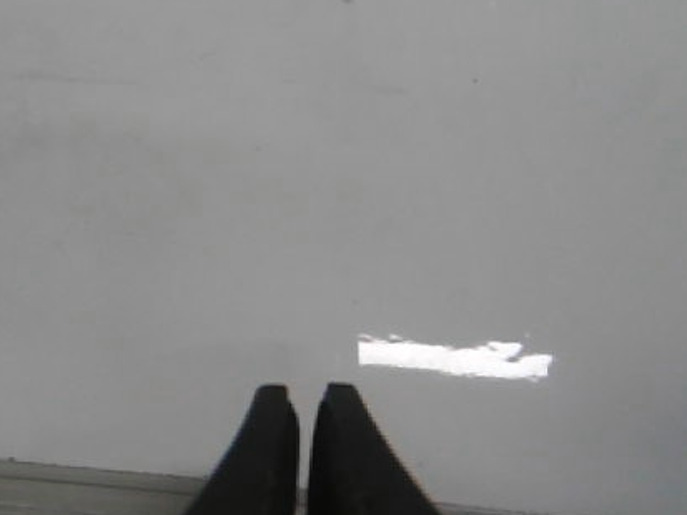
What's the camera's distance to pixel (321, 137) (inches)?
The depth is 6.4 in.
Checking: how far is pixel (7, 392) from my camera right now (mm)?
158 mm from the camera.
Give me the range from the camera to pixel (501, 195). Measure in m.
Around 0.166 m.
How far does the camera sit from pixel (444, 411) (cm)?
It's about 16.3 cm away.
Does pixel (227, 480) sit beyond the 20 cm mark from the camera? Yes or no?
No.
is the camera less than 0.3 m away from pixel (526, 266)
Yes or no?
Yes.
